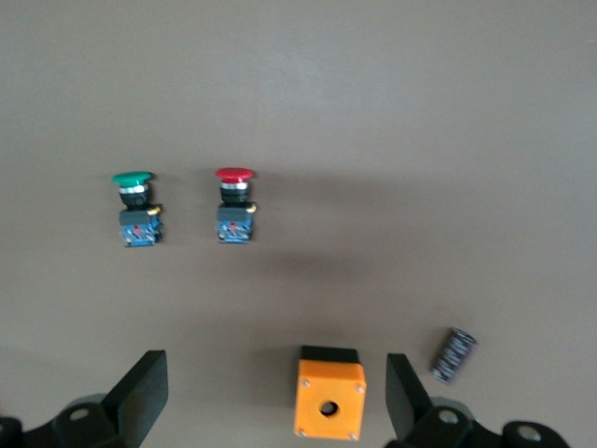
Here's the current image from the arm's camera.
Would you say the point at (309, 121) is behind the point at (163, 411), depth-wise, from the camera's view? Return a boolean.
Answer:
false
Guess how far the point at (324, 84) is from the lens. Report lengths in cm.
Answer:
It's about 38.6 centimeters away.
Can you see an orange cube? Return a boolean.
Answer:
true
